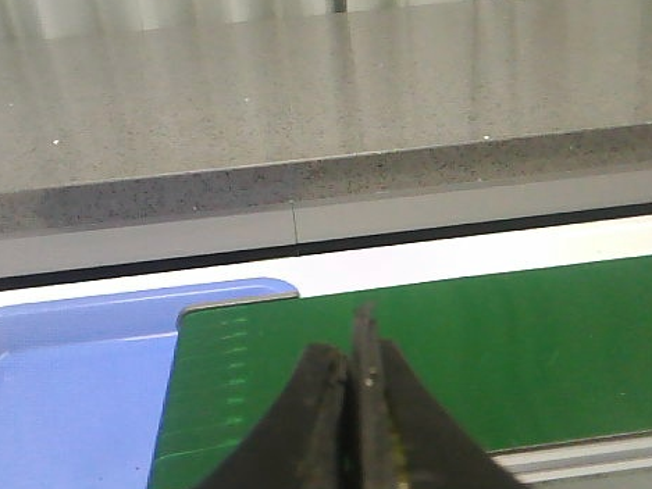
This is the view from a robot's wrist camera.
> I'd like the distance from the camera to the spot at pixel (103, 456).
About 17 inches.
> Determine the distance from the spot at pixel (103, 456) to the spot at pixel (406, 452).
About 15 inches.
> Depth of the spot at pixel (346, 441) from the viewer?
About 4 inches.
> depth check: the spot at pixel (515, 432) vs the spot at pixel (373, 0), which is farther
The spot at pixel (373, 0).
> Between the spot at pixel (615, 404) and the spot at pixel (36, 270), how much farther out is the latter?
About 10 inches.
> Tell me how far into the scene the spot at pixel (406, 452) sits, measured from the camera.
About 3 inches.
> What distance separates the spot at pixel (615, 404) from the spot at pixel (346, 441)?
About 11 inches.
